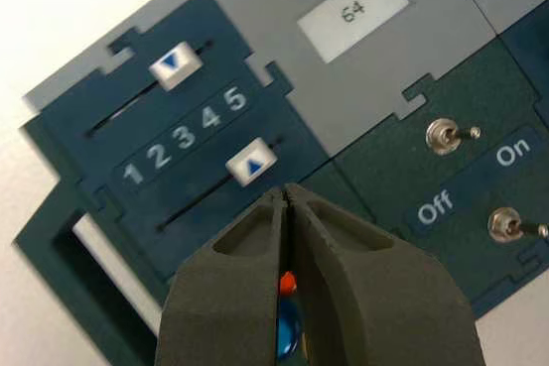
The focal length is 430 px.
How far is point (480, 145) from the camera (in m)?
0.210
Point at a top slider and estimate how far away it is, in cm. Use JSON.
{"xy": [177, 65], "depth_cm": 18.9}
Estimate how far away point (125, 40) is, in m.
0.203
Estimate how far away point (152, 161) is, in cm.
20.6
